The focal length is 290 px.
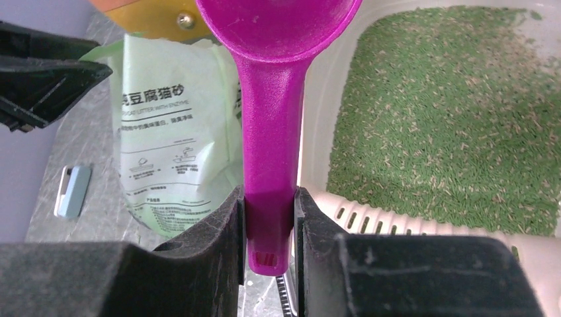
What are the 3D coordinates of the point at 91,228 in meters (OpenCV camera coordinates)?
(-0.373, 0.137, 0.546)

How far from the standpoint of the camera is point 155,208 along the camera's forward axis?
1.116ft

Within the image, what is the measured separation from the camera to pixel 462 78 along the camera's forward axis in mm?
323

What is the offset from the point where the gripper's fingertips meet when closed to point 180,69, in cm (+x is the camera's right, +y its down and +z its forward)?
(-9.5, -10.3, 12.5)

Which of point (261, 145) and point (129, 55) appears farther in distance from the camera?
point (129, 55)

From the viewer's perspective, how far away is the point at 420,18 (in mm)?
359

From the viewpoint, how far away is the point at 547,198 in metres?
0.269

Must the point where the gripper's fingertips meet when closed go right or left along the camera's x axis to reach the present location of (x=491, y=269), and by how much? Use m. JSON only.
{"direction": "right", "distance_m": 0.029}

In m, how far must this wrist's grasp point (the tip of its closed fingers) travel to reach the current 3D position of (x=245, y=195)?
0.026

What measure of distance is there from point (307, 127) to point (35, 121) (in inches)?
11.29

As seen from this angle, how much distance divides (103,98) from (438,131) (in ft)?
2.151

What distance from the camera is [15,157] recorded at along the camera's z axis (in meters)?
0.627

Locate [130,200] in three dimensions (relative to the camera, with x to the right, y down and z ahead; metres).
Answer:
(-0.181, 0.051, 0.333)

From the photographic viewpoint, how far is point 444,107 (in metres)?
0.324

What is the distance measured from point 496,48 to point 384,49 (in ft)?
0.400

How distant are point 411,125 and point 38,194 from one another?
2.586 feet

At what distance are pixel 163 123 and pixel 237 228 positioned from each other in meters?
0.217

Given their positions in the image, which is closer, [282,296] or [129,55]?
[129,55]

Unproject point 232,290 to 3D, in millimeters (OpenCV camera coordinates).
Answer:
(-17, 43, 92)

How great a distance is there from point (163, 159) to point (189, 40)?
19.4cm

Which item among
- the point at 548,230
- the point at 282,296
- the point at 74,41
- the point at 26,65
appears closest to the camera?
the point at 26,65

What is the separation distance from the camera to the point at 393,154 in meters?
0.336

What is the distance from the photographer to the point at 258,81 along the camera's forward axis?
9.9 centimetres

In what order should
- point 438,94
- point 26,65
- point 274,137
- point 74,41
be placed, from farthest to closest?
1. point 438,94
2. point 74,41
3. point 26,65
4. point 274,137

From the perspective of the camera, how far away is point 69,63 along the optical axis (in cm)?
26.1

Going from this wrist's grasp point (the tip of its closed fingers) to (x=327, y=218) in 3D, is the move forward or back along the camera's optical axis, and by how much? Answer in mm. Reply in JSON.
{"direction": "back", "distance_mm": 51}
